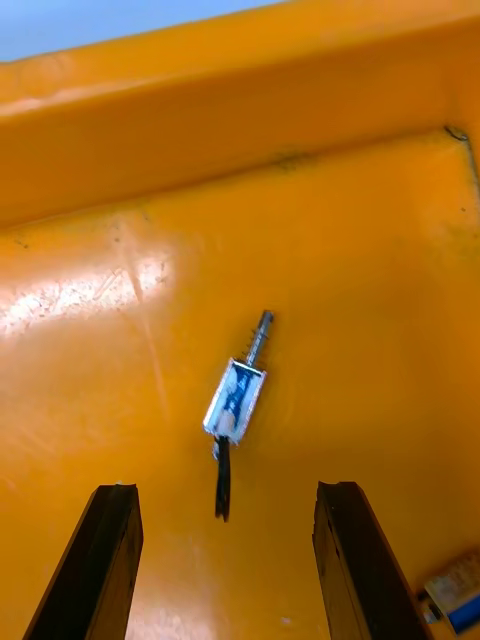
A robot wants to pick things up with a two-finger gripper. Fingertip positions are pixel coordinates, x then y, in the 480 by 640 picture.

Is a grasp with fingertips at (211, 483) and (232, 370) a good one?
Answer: No

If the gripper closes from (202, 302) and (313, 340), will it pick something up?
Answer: No

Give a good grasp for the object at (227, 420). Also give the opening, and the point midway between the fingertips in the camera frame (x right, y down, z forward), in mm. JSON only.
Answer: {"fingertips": [[182, 392], [276, 416]], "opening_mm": 40, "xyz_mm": [0, 39, 162]}

